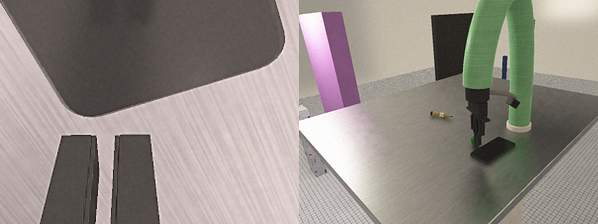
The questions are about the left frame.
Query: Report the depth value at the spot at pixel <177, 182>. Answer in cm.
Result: Around 21.7 cm.
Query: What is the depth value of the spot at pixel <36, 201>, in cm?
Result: Around 22.5 cm.
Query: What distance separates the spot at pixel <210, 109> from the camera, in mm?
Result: Around 194 mm.
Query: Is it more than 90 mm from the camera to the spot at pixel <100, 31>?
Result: Yes.
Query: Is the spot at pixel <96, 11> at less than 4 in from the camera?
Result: No.
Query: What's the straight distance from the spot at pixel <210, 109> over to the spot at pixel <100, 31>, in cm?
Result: Around 5.1 cm.
